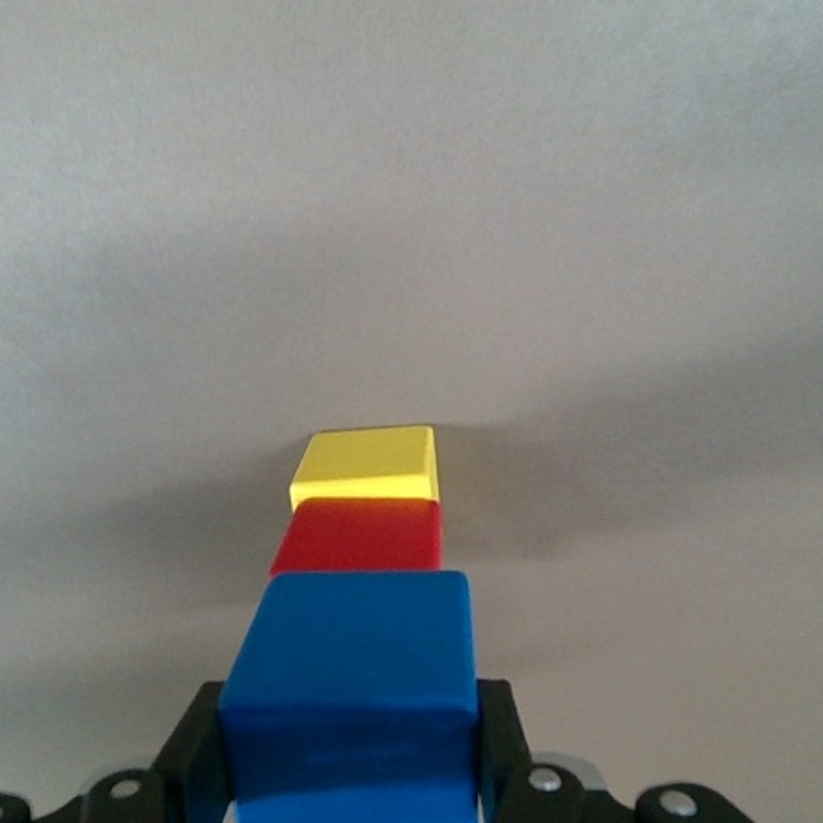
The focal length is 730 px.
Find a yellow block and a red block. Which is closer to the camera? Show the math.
Yellow block: at (362, 463), depth ≈ 26.5 cm
Red block: at (359, 540), depth ≈ 22.5 cm
Depths: 22.5 < 26.5
Closer: red block
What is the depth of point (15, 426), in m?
0.304
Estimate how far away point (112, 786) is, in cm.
11.4
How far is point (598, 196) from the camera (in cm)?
25.1
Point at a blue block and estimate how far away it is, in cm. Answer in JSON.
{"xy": [348, 721], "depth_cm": 13.3}
